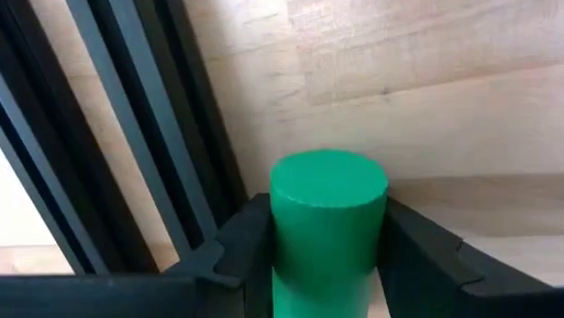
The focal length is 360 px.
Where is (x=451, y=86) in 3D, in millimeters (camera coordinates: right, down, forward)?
(42, -18, 87)

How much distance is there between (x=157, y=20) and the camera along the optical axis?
0.096m

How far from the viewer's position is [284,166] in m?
0.097

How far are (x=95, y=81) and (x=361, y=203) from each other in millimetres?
95

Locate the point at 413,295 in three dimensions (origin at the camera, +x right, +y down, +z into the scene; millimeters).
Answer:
(28, 29, 75)

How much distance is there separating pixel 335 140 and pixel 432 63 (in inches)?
1.27

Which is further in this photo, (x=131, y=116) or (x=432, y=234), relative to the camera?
(x=131, y=116)

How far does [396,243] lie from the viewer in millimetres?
83

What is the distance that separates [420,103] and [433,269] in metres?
0.043

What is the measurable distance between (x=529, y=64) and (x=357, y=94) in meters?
0.040

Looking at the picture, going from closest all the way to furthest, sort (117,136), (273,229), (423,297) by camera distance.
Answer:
(423,297), (273,229), (117,136)

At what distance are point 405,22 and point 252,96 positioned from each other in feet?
0.149

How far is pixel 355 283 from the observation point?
9.2 cm

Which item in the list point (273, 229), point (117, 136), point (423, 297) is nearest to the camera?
point (423, 297)

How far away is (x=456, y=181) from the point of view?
0.320 ft

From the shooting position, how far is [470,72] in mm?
85

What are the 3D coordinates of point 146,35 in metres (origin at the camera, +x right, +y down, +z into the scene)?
(-0.036, -0.033, 0.093)

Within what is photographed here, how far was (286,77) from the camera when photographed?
99mm

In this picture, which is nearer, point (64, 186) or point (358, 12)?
point (358, 12)

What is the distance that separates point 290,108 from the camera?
10.2 cm

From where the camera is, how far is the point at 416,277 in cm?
7.4

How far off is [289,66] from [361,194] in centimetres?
3.9

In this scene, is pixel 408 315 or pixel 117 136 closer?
pixel 408 315
